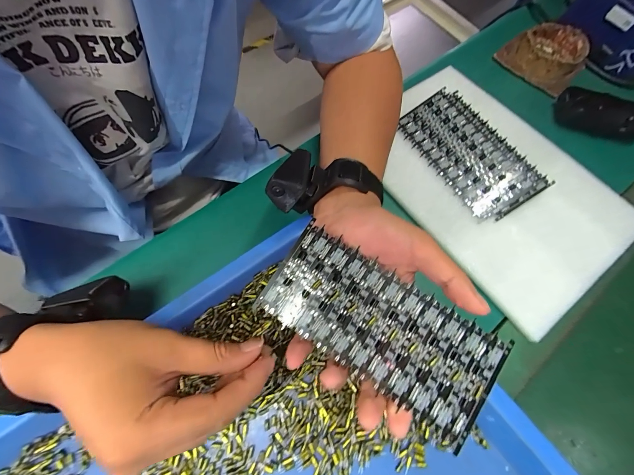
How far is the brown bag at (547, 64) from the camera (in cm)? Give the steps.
Opposite edges: (505, 44), (569, 86)
True size ~ 11.5 cm
Size in pixels = sqrt((569 - 505)**2 + (86 - 44)**2) = 77 px
Focal length ~ 290 px
Distance = focal length * true size / size in pixels = 290 * 11.5 / 77 = 43.3 cm
